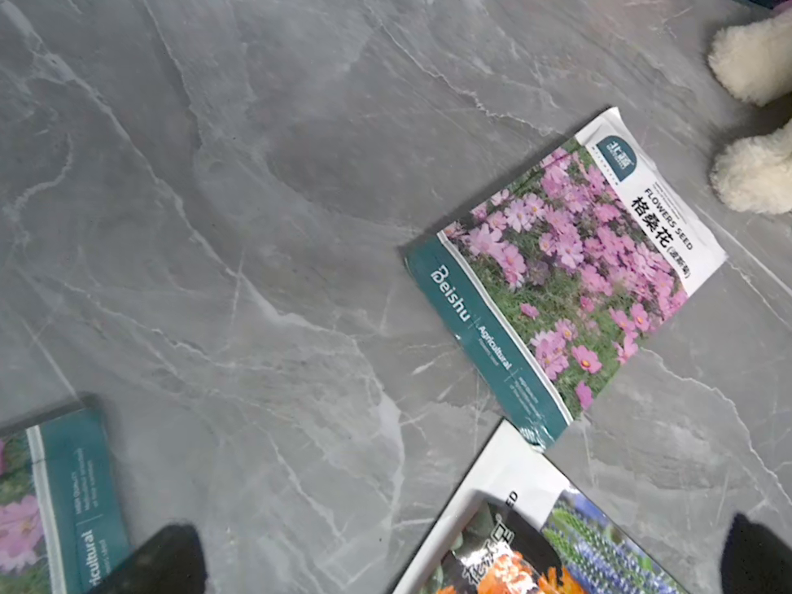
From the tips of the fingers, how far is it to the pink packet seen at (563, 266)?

0.216 m

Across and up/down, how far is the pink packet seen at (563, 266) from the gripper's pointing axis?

0.049 m to the right and 0.059 m down

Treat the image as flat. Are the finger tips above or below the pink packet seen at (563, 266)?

below

